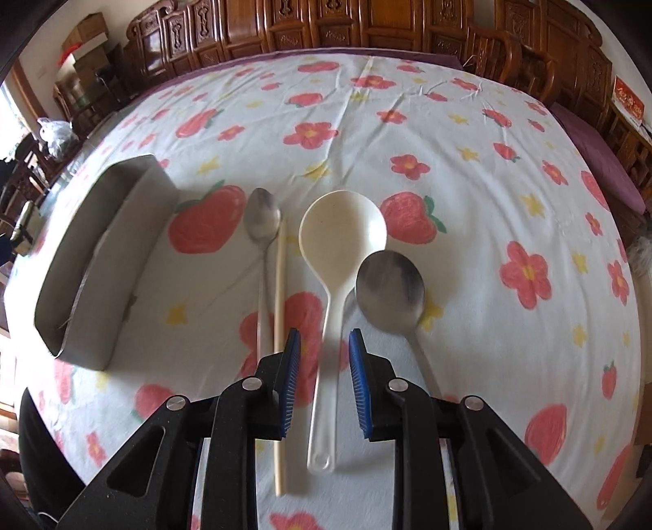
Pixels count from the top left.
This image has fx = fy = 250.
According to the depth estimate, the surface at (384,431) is 64 mm from the camera.
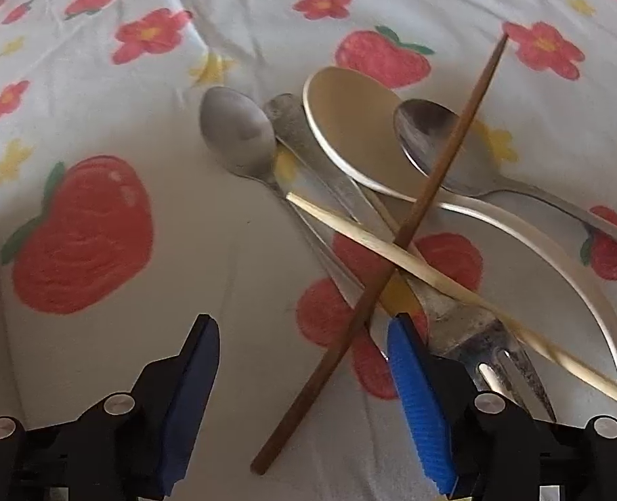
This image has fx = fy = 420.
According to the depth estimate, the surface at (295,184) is 167 mm from the camera.
